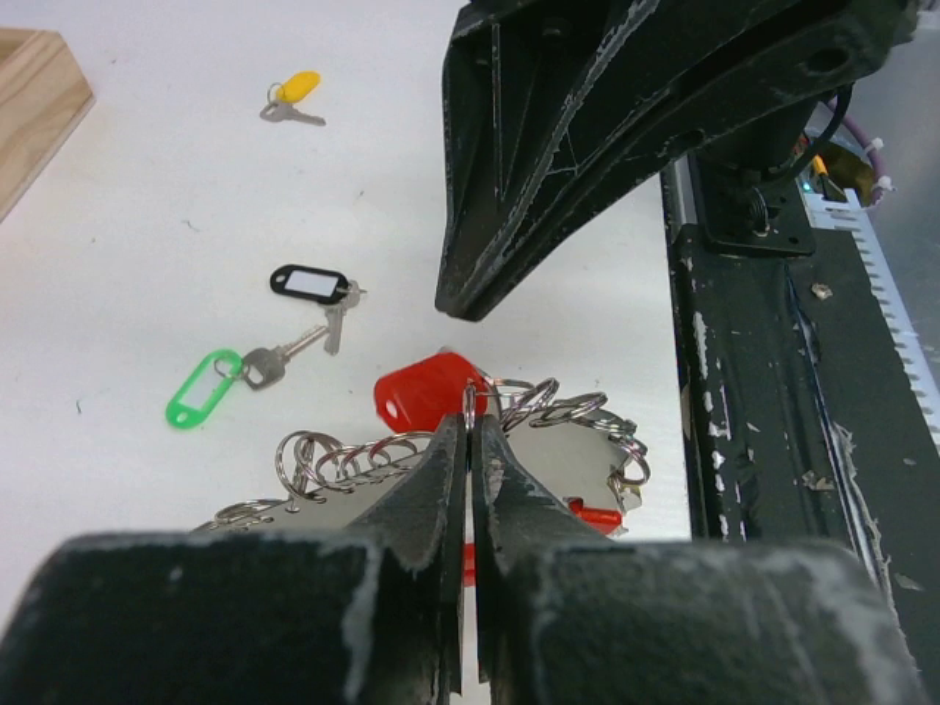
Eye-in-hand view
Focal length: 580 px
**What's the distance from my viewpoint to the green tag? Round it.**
The green tag sits about 30 cm away.

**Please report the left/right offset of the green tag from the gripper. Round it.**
Approximately 14 cm to the left.

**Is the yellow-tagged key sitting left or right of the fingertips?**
For the yellow-tagged key, it's left.

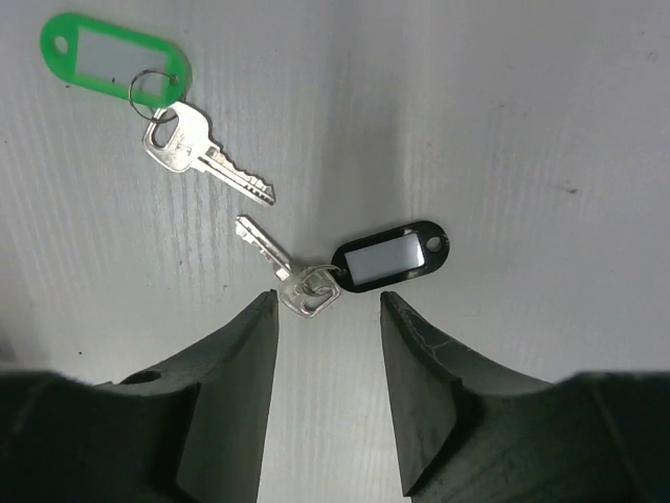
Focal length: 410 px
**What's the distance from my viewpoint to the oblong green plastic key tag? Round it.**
The oblong green plastic key tag sits about 14 cm away.

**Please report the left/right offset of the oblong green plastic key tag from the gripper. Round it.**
Approximately 8 cm to the left.

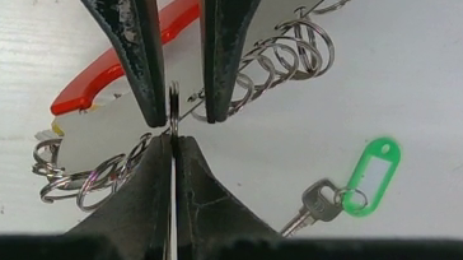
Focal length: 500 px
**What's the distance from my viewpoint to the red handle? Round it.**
The red handle sits about 24 cm away.

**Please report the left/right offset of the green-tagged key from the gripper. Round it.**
Approximately 11 cm to the right.

